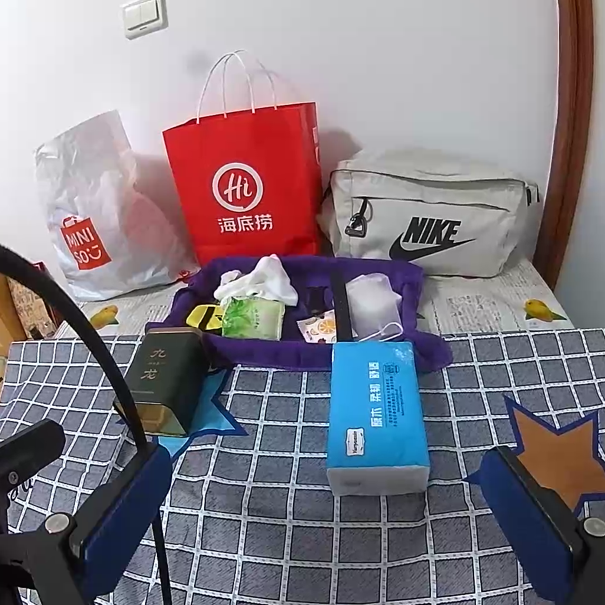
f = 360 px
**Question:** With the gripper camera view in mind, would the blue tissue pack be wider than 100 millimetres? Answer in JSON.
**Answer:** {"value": false}

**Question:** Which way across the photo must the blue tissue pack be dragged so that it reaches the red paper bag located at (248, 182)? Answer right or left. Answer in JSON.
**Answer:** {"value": "left"}

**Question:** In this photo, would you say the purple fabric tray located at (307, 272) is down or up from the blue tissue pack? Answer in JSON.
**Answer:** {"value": "up"}

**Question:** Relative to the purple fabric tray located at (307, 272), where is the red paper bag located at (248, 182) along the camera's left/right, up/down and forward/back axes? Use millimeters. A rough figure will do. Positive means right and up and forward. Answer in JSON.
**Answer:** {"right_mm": -91, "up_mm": 137, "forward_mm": -62}

